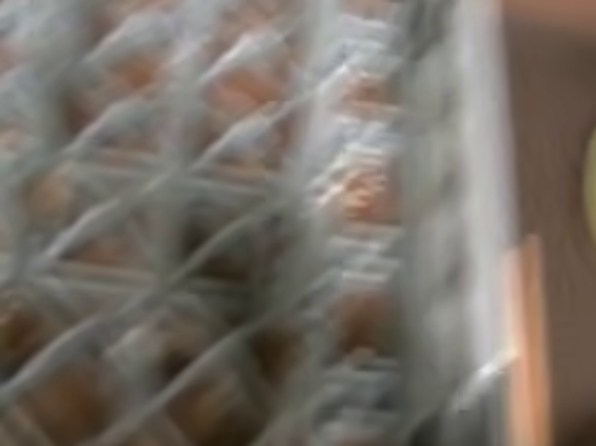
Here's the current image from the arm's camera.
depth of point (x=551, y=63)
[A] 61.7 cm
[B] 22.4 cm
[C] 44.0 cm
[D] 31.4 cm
C
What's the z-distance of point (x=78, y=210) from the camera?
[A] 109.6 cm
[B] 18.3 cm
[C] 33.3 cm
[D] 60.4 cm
C
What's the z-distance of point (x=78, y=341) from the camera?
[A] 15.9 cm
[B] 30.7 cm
B
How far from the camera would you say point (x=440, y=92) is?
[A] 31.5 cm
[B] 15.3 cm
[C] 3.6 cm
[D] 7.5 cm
A
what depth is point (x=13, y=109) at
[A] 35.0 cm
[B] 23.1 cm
A
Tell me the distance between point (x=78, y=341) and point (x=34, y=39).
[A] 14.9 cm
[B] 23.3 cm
A
